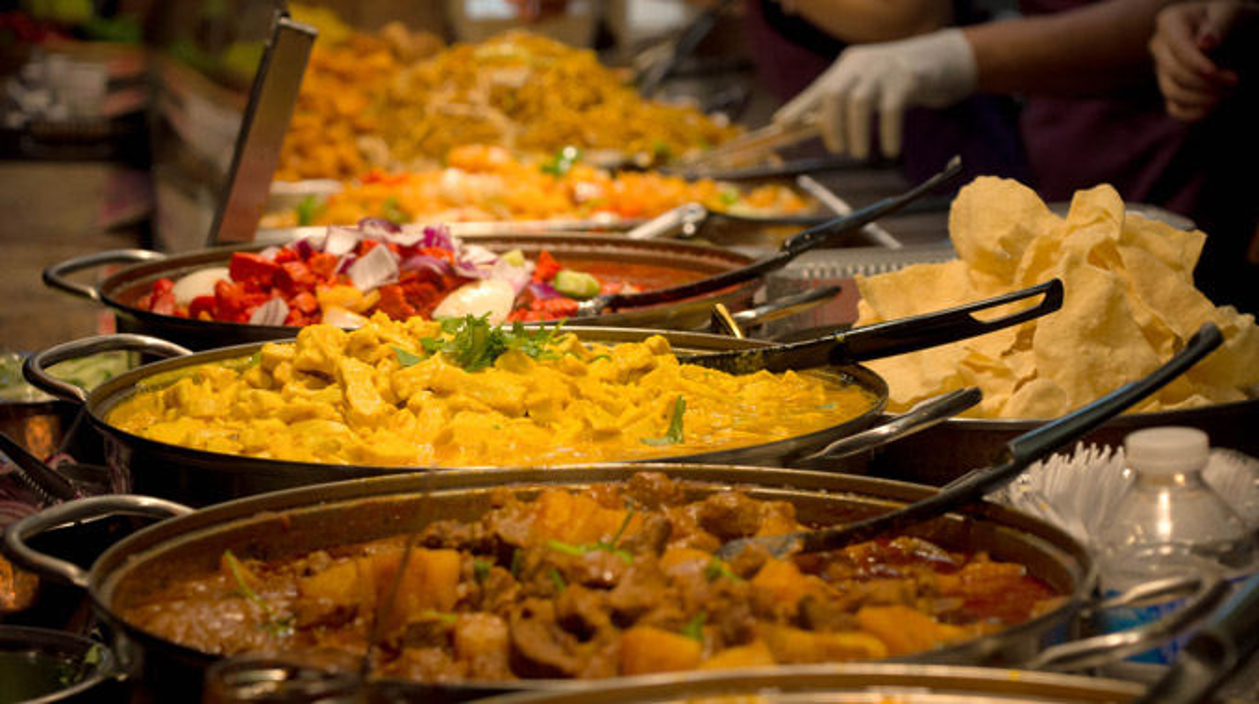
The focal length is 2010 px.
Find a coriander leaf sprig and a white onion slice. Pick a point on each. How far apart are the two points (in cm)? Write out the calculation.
Coriander leaf sprig: at (484, 343), depth ≈ 112.4 cm
White onion slice: at (478, 301), depth ≈ 138.5 cm
Offset in the image plane ≈ 3.8 cm
Depth offset = 138.5 - 112.4 = 26.1 cm
Total distance = √(offset in the image plane² + depth offset²) = √(3.8² + 26.1²) = 26.4 cm
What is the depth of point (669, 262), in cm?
163.2
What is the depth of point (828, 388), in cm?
118.1
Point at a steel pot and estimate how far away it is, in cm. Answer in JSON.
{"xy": [271, 477], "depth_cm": 96.4}
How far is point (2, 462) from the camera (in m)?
1.14
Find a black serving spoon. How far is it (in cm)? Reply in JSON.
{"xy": [998, 467], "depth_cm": 90.0}
